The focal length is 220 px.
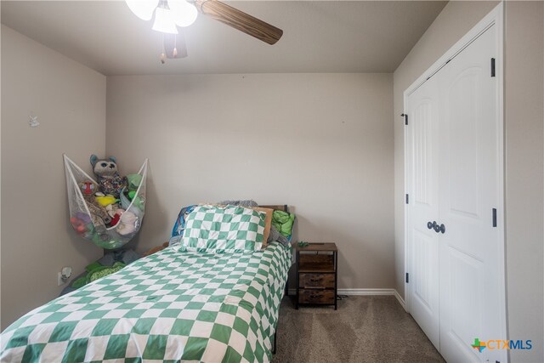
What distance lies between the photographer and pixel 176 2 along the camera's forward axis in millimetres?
1101

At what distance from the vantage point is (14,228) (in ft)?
6.13

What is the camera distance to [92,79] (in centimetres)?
256

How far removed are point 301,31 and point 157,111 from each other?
1915mm

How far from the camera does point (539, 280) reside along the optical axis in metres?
0.98

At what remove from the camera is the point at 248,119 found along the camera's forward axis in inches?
105

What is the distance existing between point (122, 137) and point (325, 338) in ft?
10.2

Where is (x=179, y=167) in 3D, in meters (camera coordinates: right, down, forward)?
(-1.14, -0.18, 2.72)

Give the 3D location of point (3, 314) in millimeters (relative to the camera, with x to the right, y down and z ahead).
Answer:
(-2213, 1094, 1817)

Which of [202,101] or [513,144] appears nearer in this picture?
[513,144]

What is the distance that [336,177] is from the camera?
2621mm

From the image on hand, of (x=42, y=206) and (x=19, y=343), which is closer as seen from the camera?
(x=19, y=343)

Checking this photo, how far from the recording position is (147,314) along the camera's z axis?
100 cm

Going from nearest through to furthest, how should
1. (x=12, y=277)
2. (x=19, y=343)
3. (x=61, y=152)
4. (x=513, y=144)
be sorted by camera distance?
(x=19, y=343) → (x=513, y=144) → (x=12, y=277) → (x=61, y=152)

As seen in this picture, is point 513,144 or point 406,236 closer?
point 513,144

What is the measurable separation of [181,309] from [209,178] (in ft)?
5.95

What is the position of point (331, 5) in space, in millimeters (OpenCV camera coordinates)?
(428, -1276, 1597)

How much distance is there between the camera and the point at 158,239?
107 inches

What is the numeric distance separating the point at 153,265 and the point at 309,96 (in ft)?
7.70

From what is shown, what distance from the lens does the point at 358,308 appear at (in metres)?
2.31

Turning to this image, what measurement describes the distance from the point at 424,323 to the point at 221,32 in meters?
3.06

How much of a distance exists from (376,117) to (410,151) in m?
0.63

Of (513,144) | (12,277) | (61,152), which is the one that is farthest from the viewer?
(61,152)
